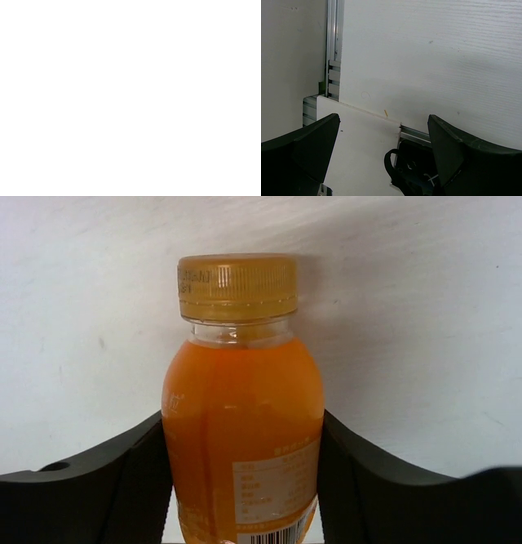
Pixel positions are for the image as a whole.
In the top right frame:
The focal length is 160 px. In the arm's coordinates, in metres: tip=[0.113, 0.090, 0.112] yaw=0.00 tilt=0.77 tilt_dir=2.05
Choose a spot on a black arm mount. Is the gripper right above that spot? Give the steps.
Black arm mount: pixel (424, 171)
Going straight down, the gripper lands at: (414, 96)
Gap right in the image ≈ 0.021 m
Gap up in the image ≈ -0.123 m
Image right, in the arm's axes = (cos(yaw), sin(yaw)) = (cos(0.00), sin(0.00)) = (1.000, 0.000)
Image up, in the arm's axes = (-sin(yaw), cos(yaw)) = (0.000, 1.000)
Move = gap right × image right + gap up × image up = 0.021 × (1.000, 0.000) + (-0.123) × (0.000, 1.000) = (0.021, -0.123) m
Goal = tip + move = (0.113, 0.090) + (0.021, -0.123) = (0.134, -0.033) m
Length of the move = √(0.021² + (-0.123)²) = 0.125 m
Lined up (within 0.02 m)? 0.125 ≥ 0.02, so no
